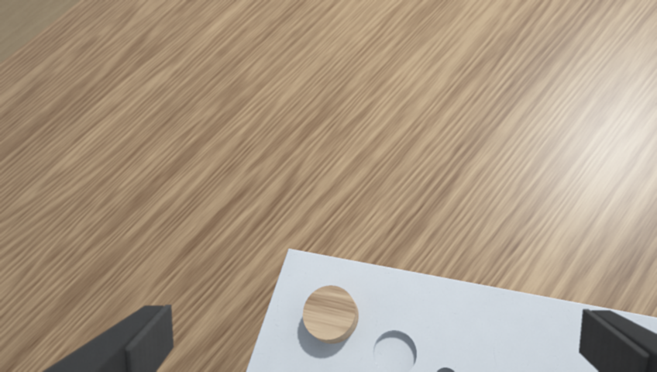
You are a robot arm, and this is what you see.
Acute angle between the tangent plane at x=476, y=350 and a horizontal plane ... 0 degrees
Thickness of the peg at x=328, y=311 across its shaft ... 25 mm
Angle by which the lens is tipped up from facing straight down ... 35 degrees
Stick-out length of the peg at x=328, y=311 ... 8 mm
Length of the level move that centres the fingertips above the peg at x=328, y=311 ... 43 mm
